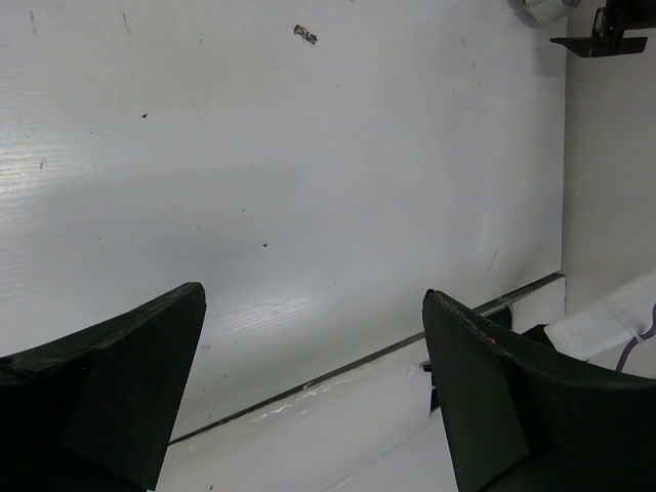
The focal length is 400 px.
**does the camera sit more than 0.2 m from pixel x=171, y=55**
yep

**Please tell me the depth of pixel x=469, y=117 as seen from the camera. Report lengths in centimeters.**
58.4 cm

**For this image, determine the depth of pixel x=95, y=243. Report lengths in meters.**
0.334 m

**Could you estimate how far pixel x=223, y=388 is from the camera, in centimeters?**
41.6 cm

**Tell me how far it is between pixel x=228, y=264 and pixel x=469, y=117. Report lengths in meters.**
0.413 m

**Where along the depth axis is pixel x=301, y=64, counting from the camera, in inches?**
16.6 in

